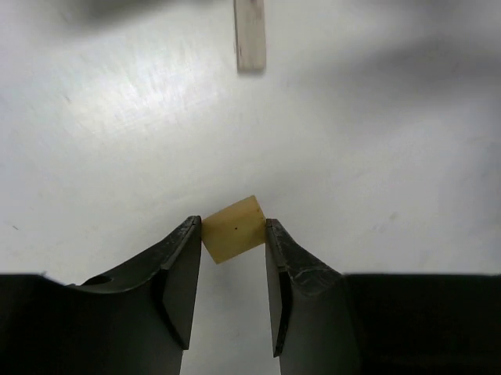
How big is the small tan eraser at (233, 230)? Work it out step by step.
Physical size ~ 3.0 cm
Endpoints: (204, 244), (264, 216)
Apparent size = sqrt((264 - 204)**2 + (244 - 216)**2) = 66 px
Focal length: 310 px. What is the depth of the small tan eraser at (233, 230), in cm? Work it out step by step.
Depth = focal length * physical size / apparent size = 310 * 3.0 / 66 = 14.1 cm
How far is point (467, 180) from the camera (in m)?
0.274
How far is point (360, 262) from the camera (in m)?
0.268
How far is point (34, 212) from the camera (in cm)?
21.5
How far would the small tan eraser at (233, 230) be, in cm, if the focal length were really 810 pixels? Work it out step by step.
Depth = focal length * physical size / apparent size = 810 * 3.0 / 66 = 36.8 cm
